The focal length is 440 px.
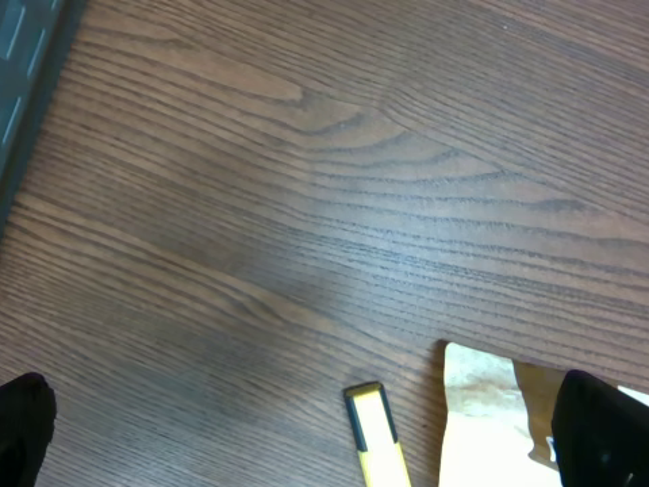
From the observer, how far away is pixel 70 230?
25.3 cm

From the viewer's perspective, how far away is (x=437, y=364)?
27.6cm

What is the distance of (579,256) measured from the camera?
288mm

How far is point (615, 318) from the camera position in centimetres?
29.0

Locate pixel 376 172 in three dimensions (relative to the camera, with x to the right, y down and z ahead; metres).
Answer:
(0.031, -0.044, 0.275)

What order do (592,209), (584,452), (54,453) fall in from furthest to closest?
1. (592,209)
2. (54,453)
3. (584,452)

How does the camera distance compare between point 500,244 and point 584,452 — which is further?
point 500,244

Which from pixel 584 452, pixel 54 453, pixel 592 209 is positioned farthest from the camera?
pixel 592 209

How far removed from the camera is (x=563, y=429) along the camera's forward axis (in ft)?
0.312

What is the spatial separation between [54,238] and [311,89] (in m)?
0.181

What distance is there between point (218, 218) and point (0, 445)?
0.198 meters

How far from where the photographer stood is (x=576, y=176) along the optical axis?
11.38 inches

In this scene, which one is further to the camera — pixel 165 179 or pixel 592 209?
pixel 592 209

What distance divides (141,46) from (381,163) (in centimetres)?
16.4

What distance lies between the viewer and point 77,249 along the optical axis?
253 millimetres

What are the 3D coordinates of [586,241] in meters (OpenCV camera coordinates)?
(0.164, -0.001, 0.289)

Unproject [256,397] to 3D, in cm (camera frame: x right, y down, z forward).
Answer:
(-4.2, 9.3, 26.3)

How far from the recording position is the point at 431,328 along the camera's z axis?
0.906 feet

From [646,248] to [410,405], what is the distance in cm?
18.1

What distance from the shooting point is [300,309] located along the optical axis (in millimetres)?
267

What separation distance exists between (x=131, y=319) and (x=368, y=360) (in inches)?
5.73

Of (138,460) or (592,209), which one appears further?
(592,209)

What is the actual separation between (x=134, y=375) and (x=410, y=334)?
0.556 feet
